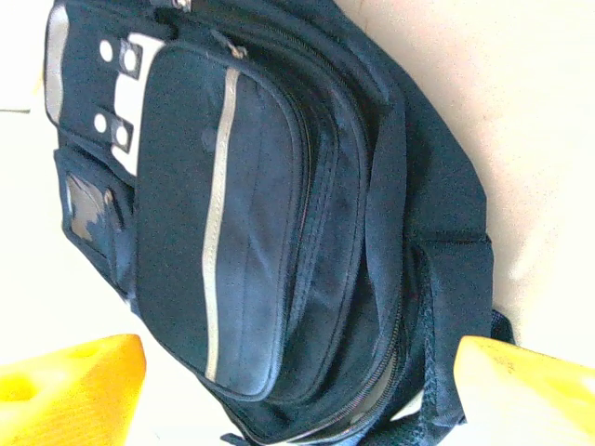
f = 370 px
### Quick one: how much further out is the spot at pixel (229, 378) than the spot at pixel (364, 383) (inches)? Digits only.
3.5

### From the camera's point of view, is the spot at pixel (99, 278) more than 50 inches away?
Nope.

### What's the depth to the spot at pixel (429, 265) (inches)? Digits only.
6.7

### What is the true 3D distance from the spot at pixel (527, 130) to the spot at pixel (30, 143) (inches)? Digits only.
31.0

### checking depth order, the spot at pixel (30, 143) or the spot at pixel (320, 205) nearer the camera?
spot at pixel (320, 205)

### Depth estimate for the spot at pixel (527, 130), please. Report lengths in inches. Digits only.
6.9

